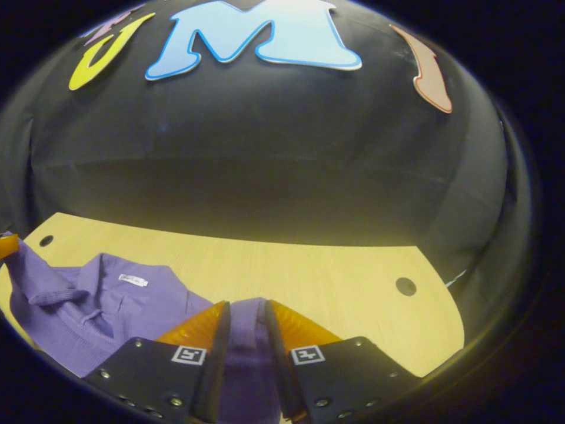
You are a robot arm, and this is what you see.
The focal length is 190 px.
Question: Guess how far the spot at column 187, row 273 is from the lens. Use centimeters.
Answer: ~26.3 cm

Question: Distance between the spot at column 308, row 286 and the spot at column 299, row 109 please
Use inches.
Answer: ~12.1 in

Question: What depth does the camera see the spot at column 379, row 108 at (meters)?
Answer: ~0.236 m

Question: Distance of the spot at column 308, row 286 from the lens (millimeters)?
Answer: ~282 mm

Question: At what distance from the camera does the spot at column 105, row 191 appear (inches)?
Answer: ~11.3 in

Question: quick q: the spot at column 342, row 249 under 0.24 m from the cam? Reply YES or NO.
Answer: NO

